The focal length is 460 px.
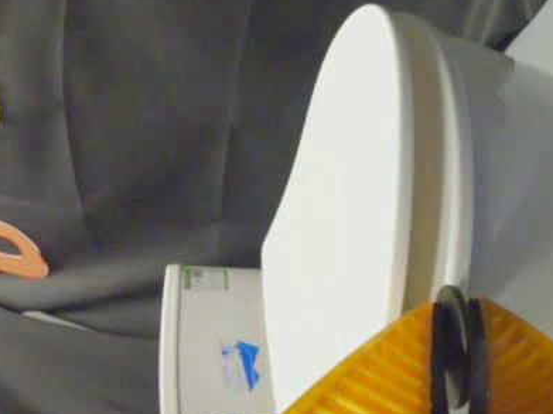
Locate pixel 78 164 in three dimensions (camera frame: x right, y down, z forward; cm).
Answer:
(-51.5, -8.6, 106.7)

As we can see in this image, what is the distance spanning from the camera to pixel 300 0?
0.796m

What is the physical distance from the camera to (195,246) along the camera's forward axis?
1.317 m

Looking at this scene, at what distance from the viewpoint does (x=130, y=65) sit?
89.0 cm

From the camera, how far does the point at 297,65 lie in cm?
90.7

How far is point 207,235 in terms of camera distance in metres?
1.290

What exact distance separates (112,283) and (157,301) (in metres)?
0.165

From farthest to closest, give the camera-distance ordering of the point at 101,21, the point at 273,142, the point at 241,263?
the point at 241,263 > the point at 273,142 > the point at 101,21

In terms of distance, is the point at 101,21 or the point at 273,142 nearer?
the point at 101,21

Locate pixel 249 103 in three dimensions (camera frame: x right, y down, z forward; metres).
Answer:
(-0.065, -0.249, 0.974)

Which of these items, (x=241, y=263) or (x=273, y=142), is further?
(x=241, y=263)

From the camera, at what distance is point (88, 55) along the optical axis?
0.863 m

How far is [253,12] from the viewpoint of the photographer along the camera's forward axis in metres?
0.815

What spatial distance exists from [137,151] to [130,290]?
57.7 cm

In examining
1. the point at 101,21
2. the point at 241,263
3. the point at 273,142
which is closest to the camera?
the point at 101,21

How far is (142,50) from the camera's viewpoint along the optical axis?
2.840ft

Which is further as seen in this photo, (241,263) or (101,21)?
(241,263)

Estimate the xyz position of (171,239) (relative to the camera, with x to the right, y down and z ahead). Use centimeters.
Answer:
(-30.6, 11.3, 128.0)

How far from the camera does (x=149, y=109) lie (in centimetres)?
97.2

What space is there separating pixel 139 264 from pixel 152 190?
1.052 ft

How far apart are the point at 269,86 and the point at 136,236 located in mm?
636

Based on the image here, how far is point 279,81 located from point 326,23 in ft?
0.565

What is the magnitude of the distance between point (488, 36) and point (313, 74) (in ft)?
1.294
